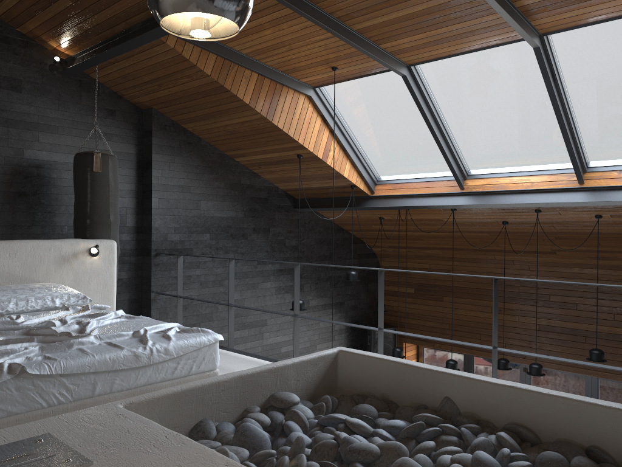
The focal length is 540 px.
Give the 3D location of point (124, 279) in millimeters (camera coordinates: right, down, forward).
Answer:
(-2197, 553, 6337)

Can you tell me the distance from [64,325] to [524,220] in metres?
5.43

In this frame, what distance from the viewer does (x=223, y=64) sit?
212 inches

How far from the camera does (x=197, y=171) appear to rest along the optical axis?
22.4ft

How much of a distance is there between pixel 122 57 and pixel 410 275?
19.4 ft

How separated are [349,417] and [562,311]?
629 cm

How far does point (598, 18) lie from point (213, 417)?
4.10m

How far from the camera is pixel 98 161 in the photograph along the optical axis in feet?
17.1

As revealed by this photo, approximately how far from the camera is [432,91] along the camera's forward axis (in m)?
5.69

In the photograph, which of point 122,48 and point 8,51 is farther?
point 8,51

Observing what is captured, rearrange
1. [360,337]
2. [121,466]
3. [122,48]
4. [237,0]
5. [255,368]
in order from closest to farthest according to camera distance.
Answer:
1. [237,0]
2. [121,466]
3. [255,368]
4. [122,48]
5. [360,337]

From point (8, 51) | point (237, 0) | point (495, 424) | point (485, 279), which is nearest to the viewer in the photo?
point (237, 0)

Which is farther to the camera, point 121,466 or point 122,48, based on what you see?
point 122,48

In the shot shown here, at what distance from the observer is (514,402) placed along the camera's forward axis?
2216mm

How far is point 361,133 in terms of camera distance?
6.73 m

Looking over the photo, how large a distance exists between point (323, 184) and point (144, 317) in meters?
4.19

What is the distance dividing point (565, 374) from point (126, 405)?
304 inches

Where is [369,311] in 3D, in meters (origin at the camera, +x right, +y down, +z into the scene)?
(1.04, 1.39, 9.55)

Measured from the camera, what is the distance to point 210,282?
7.00 metres

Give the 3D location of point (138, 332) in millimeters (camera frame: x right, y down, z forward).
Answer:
(-923, 535, 2887)

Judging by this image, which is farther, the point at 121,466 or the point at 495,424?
the point at 495,424

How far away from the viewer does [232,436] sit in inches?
83.9

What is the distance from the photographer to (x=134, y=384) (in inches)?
103
